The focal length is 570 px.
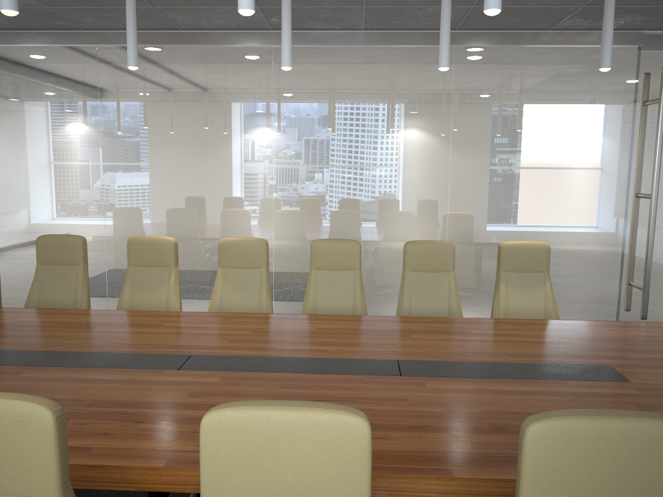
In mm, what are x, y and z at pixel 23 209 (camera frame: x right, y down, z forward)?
(-3626, -461, 6763)

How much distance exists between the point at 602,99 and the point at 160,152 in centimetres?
498

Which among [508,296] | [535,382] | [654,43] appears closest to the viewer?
[535,382]

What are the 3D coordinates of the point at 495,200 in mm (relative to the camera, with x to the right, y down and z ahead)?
(1857, -538, 6495)

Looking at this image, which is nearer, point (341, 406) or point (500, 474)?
point (341, 406)

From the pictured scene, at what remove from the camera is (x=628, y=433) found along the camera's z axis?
4.57ft

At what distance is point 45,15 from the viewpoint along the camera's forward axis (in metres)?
5.81

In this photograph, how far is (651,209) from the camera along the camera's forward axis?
20.5ft

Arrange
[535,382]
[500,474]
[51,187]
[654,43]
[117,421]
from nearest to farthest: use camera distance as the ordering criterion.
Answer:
[500,474] < [117,421] < [535,382] < [654,43] < [51,187]

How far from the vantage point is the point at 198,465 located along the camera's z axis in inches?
84.4

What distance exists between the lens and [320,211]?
21.7ft

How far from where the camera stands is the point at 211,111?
6508 millimetres

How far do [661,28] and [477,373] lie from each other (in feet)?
16.3

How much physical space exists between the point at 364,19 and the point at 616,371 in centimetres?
417

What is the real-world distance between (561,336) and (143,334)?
2796 mm

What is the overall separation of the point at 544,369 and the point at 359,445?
6.96ft

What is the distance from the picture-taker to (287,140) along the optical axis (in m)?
6.51

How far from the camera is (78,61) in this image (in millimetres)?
6498

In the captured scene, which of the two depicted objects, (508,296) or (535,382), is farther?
(508,296)

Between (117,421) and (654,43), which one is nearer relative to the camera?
(117,421)

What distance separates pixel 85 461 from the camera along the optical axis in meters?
2.16

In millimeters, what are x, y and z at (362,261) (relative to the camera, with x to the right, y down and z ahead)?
(357, 146, 6661)

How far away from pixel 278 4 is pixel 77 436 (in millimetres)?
4286
